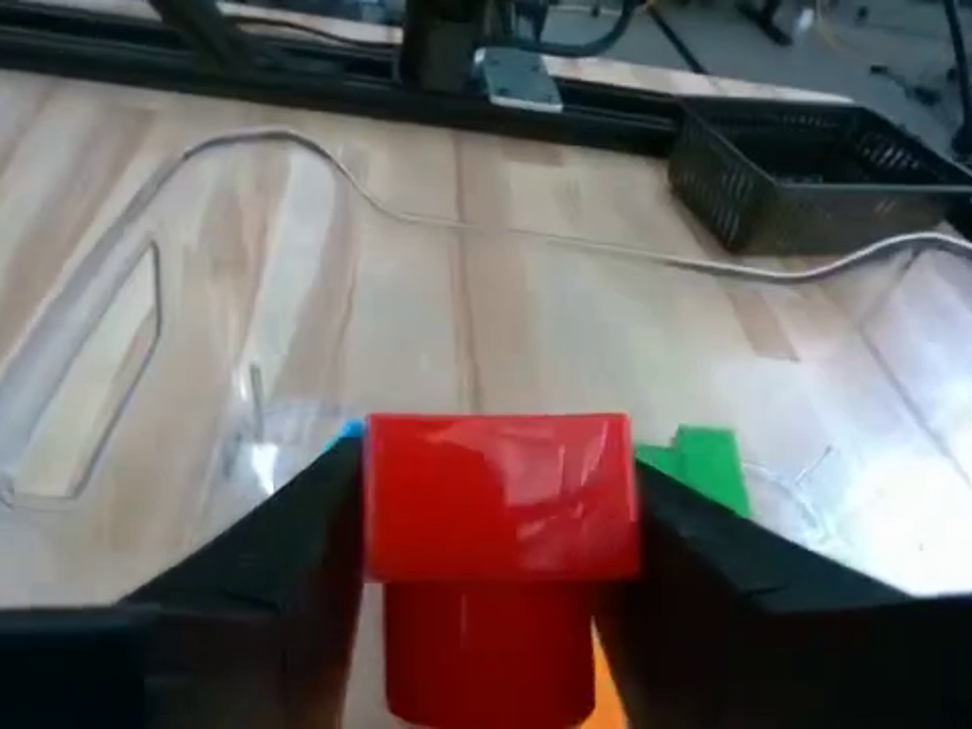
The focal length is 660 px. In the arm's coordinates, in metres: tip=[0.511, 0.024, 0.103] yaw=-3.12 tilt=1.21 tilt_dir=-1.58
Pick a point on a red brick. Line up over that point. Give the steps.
Red brick: at (501, 509)
Where the gripper would land: (415, 727)
Gap right in the image ≈ -0.001 m
Gap up in the image ≈ -0.021 m (measured in the arm's xy plane; from this camera angle, the point appears above the landing spot)
Image right, in the arm's axes = (cos(yaw), sin(yaw)) = (cos(-3.12), sin(-3.12)) = (-1.000, -0.022)
Image up, in the arm's axes = (-sin(yaw), cos(yaw)) = (0.022, -1.000)
Move = gap right × image right + gap up × image up = -0.001 × (-1.000, -0.022) + (-0.021) × (0.022, -1.000) = (0.001, 0.021) m
Target = tip + move = (0.511, 0.024) + (0.001, 0.021) = (0.512, 0.045) m
Length of the move = √(0.001² + 0.021²) = 0.021 m
Lined up to begin with (within 0.02 m)? 0.021 ≥ 0.02, so no
